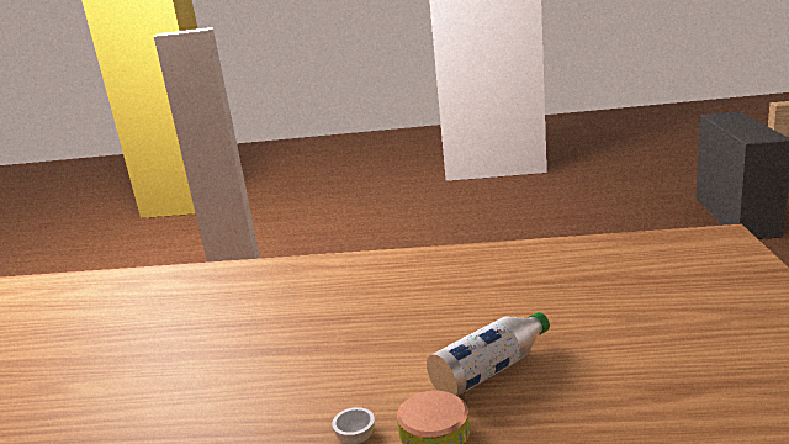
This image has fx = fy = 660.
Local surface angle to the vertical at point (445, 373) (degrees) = 1
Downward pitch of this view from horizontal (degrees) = 21
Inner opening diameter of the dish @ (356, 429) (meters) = 0.043
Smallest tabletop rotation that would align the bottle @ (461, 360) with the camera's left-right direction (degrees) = 36
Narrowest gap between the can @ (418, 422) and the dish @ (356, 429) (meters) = 0.031
